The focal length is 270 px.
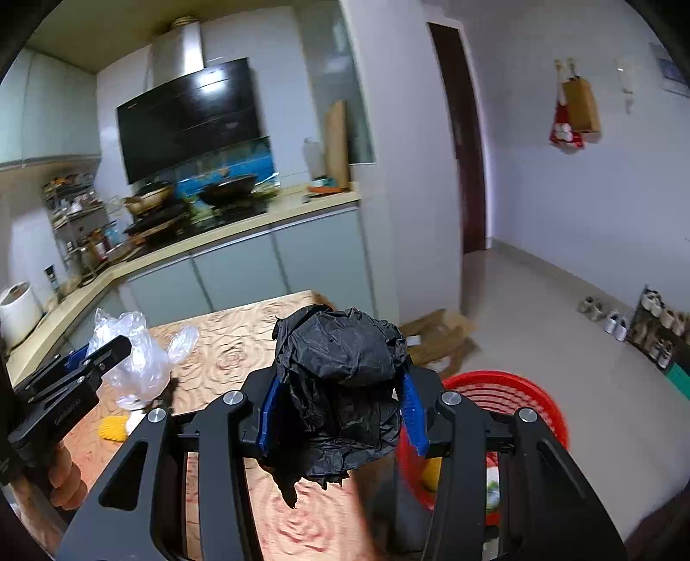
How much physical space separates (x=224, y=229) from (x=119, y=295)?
0.630 meters

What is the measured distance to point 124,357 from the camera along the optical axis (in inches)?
5.82

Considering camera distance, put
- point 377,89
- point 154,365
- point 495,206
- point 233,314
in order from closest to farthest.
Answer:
point 154,365, point 233,314, point 377,89, point 495,206

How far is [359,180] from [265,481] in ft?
3.355

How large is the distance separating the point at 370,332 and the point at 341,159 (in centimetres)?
106.5

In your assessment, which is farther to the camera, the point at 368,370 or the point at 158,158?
the point at 158,158

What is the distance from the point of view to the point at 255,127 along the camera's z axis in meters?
1.203

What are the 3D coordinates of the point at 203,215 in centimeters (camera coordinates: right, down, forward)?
(-81.5, -40.0, 136.8)

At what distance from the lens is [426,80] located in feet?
2.256

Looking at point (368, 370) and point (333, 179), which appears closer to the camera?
point (368, 370)

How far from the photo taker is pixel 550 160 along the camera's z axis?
1.236 meters

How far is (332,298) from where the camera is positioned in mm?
1239

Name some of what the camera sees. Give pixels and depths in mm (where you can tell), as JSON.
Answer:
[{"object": "red basket", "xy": [496, 389], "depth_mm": 296}, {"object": "yellow scrap", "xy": [113, 427]}, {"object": "wadded black bag", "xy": [341, 367], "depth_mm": 89}, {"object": "clear plastic bag", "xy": [134, 354]}]

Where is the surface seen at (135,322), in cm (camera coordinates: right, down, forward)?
(-17.7, 3.3, 17.3)

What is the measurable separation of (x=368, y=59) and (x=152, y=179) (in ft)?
4.393

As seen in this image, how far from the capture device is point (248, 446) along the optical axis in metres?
0.061

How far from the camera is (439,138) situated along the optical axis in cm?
79.3

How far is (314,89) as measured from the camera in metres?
1.237
